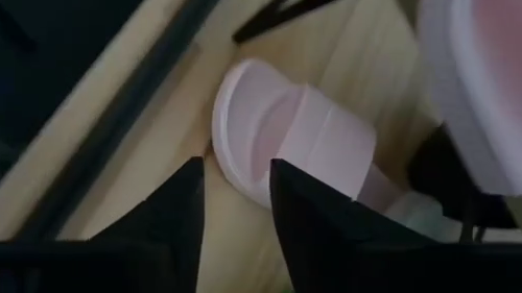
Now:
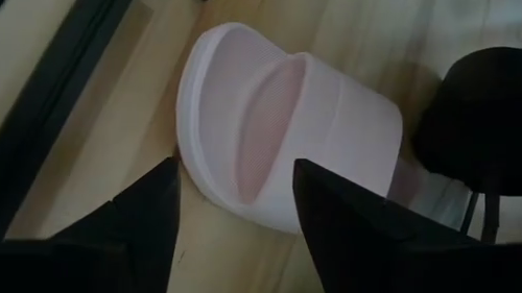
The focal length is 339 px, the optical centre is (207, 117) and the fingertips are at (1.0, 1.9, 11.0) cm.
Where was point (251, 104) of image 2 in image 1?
[264, 119]
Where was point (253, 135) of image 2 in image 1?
[264, 140]
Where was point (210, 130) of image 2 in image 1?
[234, 132]
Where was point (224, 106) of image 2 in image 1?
[245, 117]
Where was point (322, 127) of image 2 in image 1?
[312, 137]
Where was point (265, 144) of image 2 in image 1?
[271, 147]
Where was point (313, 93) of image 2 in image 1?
[307, 113]
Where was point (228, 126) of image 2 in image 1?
[247, 132]
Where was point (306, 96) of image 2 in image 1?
[301, 114]
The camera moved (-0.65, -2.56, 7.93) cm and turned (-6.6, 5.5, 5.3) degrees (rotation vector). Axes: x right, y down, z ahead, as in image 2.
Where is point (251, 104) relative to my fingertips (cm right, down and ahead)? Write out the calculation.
Match in image 1: (264, 119)
Lens distortion: small
Corrected for the turn = (264, 119) rotated by (6.6, -5.5, -5.3) degrees = (229, 76)
Parallax in y = 76 - 104 = -28 px
Pixels from centre = 76 - 117 = -41 px
Depth = (focal length * move down - pixels from centre * move ahead) / parallax = (339 * (-2.56) - (-41) * 7.93) / (-28) = (-867.84 - (-325.13)) / (-28) = -542.71 / (-28) = 19.4 cm
Right of the camera = (x - centre x) * depth / focal length = (251 - 207) * 19.4 / 339 = 2.5 cm
Down from the camera = (y - centre y) * depth / focal length = (104 - 117) * 19.4 / 339 = -0.7 cm
From the fingertips = (right, down, depth) - fingertips = (2.5, -0.7, 19.4) - (1.0, 1.9, 11.0) = (1.5, -2.6, 8.4) cm
Between the fingers? no
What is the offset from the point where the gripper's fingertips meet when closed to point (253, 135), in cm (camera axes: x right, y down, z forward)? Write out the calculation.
Match in image 1: (264, 140)
Lens distortion: small
Corrected for the turn = (264, 140) rotated by (6.6, -5.5, -5.3) degrees = (231, 97)
Parallax in y = 97 - 135 = -38 px
Pixels from centre = 97 - 117 = -20 px
Depth = (focal length * move down - pixels from centre * move ahead) / parallax = (339 * (-2.56) - (-20) * 7.93) / (-38) = (-867.84 - (-158.6)) / (-38) = -709.24 / (-38) = 18.7 cm
Right of the camera = (x - centre x) * depth / focal length = (253 - 207) * 18.7 / 339 = 2.5 cm
Down from the camera = (y - centre y) * depth / focal length = (135 - 117) * 18.7 / 339 = 1.0 cm
From the fingertips = (right, down, depth) - fingertips = (2.5, 1.0, 18.7) - (1.0, 1.9, 11.0) = (1.5, -0.9, 7.7) cm
Between the fingers? no
